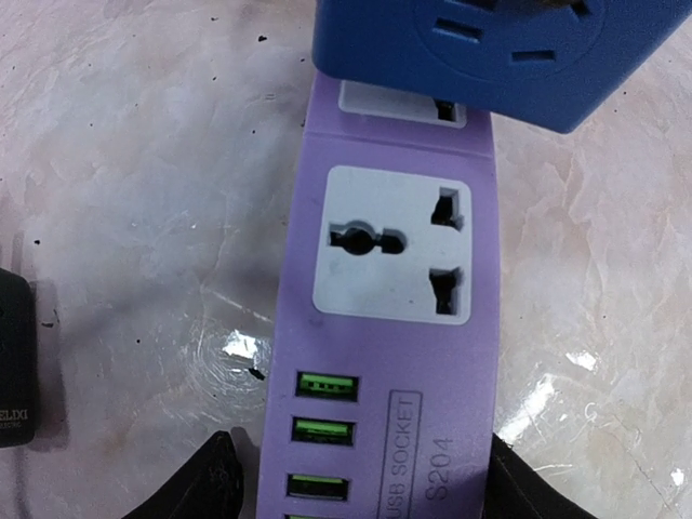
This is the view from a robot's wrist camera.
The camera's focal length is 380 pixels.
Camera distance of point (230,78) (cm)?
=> 12.9cm.
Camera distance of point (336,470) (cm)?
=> 6.9cm.
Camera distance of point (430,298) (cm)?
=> 7.8cm.
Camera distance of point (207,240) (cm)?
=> 11.2cm.
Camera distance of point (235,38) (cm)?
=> 13.5cm.
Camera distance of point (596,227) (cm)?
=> 11.9cm.
